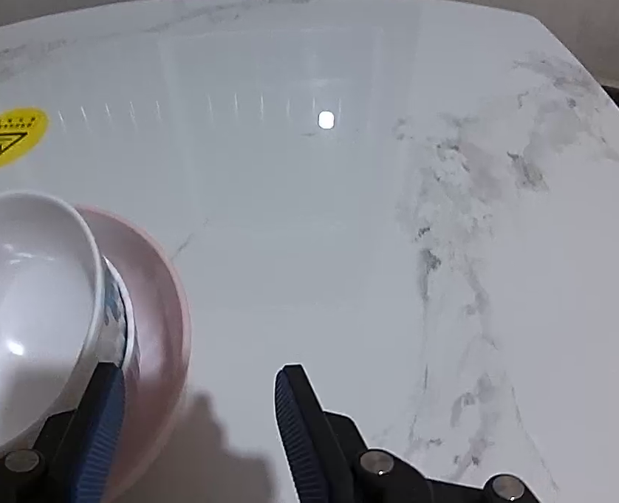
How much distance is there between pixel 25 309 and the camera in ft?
0.596

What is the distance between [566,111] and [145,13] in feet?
1.744

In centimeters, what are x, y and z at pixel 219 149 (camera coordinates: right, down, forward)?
(-6.8, -8.0, 34.4)

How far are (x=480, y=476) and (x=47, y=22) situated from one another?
2.363 feet

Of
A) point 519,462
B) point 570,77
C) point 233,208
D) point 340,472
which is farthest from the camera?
point 570,77

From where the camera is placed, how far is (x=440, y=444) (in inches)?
8.54

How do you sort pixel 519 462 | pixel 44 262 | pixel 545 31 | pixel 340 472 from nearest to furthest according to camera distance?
1. pixel 340 472
2. pixel 44 262
3. pixel 519 462
4. pixel 545 31

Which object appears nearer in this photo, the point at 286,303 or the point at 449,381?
the point at 449,381

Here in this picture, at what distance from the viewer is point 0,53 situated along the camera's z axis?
46.9cm

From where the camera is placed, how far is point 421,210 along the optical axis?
315mm

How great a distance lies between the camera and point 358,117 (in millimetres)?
379

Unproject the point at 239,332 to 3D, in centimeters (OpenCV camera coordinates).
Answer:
(-3.8, 4.5, 24.8)

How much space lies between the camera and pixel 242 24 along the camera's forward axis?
1.609 ft

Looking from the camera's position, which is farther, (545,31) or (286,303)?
(545,31)

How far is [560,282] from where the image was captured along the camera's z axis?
11.26 inches

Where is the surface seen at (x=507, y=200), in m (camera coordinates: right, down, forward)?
(0.157, -0.038, 0.330)

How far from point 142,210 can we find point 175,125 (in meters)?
0.100

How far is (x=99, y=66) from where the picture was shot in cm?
43.0

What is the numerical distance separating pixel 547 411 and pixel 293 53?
39.9 centimetres

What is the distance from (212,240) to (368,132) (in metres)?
0.164

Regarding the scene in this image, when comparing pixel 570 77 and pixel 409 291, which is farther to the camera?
pixel 570 77

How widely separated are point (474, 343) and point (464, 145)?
18.4cm

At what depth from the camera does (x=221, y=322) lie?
252 millimetres
